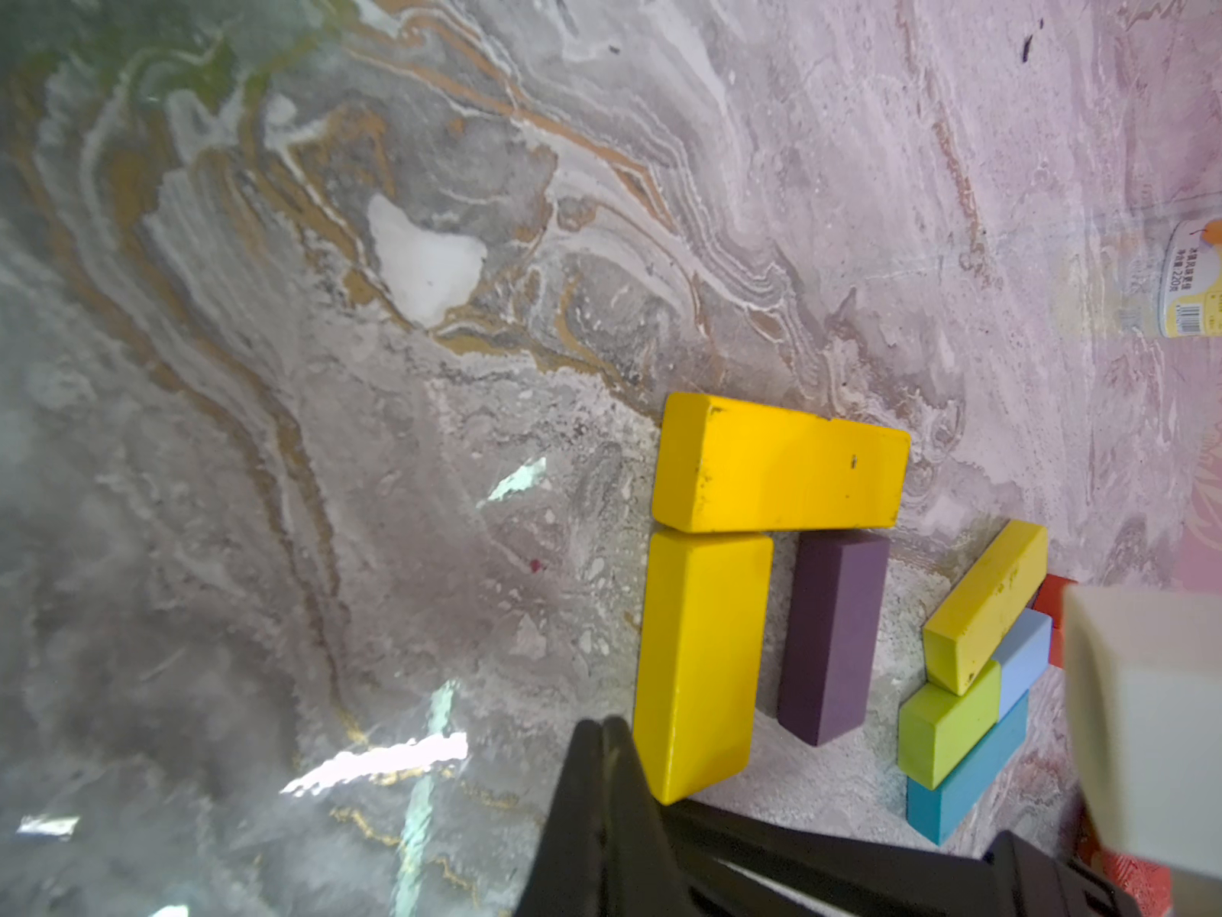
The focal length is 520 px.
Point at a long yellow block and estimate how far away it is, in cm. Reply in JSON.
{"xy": [778, 464], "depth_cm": 13.0}
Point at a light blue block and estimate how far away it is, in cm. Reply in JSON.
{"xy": [1026, 654], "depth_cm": 25.1}
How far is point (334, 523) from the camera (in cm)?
9.0
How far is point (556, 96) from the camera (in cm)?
10.2
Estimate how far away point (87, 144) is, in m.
0.068
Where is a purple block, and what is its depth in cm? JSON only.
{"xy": [831, 635], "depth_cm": 15.5}
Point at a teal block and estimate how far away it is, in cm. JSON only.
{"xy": [970, 774], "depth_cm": 23.2}
